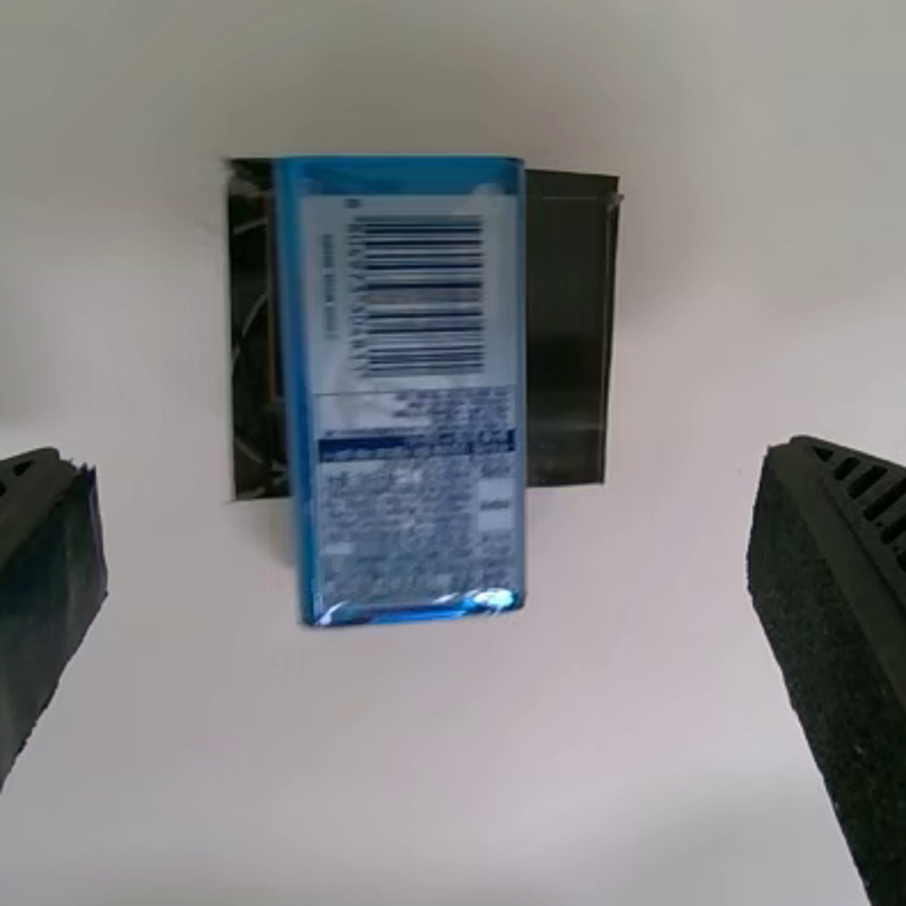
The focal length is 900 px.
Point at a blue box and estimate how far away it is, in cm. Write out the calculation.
Position in the image: (412, 417)
Edges: (398, 158), (421, 620)
Size in pixels = √((421 - 398)² + (620 - 158)²) = 463 px
True size ≈ 7.5 cm
Depth = focal length × true size / size in pixels = 900 × 7.5 / 463 = 14.6 cm
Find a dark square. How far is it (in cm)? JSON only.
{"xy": [573, 337], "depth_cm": 16.8}
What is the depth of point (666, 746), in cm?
19.0
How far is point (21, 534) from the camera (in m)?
0.097
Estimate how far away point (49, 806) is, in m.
0.167
